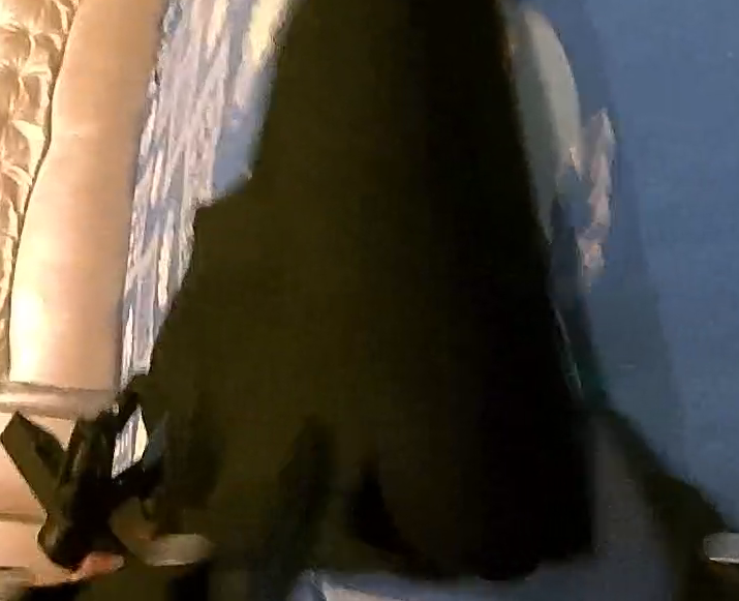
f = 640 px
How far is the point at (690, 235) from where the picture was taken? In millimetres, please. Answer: 101 millimetres
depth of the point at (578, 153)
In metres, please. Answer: 0.129 metres
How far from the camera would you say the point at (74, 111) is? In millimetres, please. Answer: 1428 millimetres
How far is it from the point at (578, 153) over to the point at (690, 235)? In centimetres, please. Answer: 3.7 centimetres
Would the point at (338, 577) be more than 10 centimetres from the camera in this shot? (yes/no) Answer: yes
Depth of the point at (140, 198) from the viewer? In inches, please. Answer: 52.8 inches
